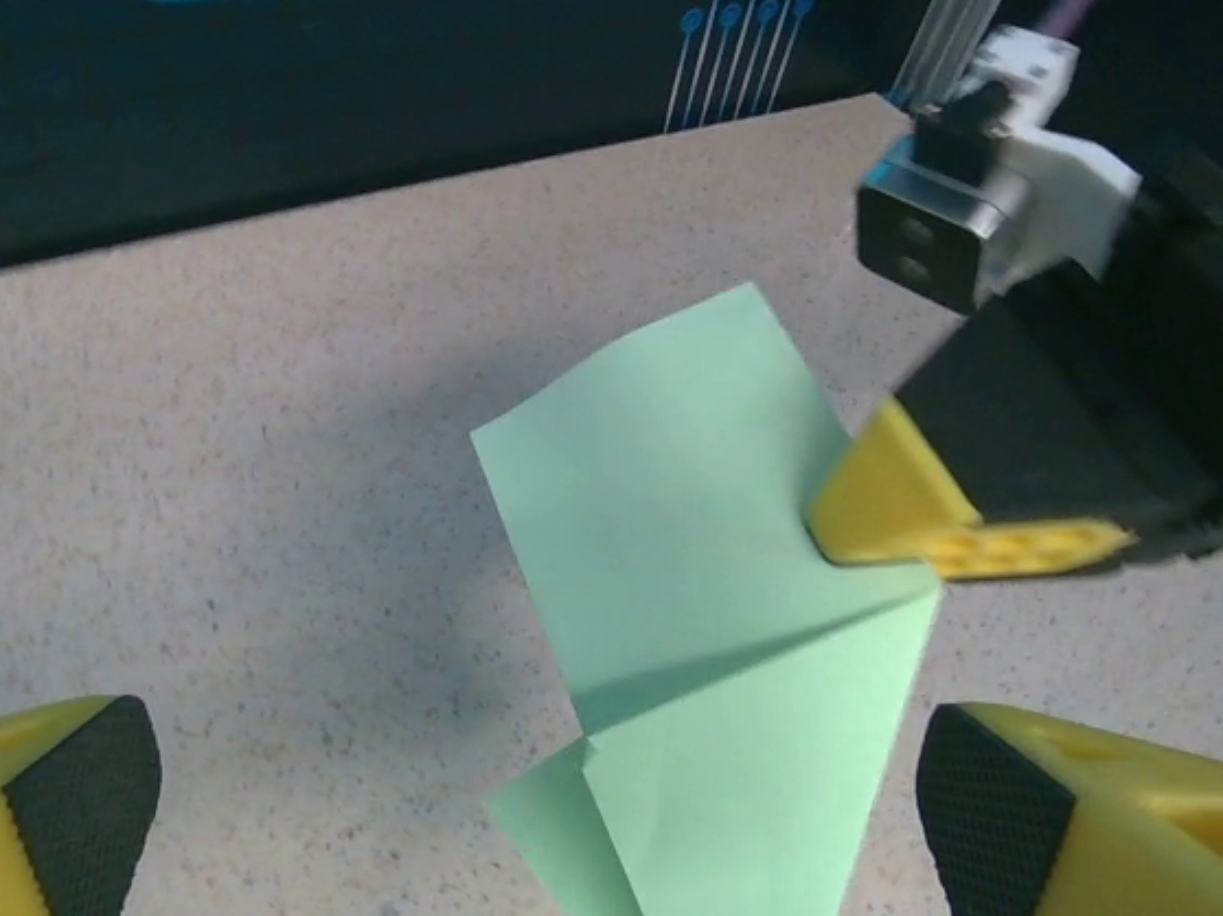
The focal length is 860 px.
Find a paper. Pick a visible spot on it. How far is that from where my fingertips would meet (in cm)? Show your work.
Where the fingertips would meet: at (535, 744), depth ≈ 9.3 cm
Paper: at (739, 671), depth ≈ 19.4 cm
Ahead = object depth - fingertip depth = 19.4 - 9.3 = 10.1 cm
Right of the fingertips ≈ 4.8 cm
Down from the fingertips ≈ 2.1 cm
Straight-line distance = √(ahead² + right² + down²) = √(10.1² + 4.8² + 2.1²) = 11.4 cm
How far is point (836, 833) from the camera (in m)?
0.188
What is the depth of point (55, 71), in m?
0.466
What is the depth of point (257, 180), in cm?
56.8
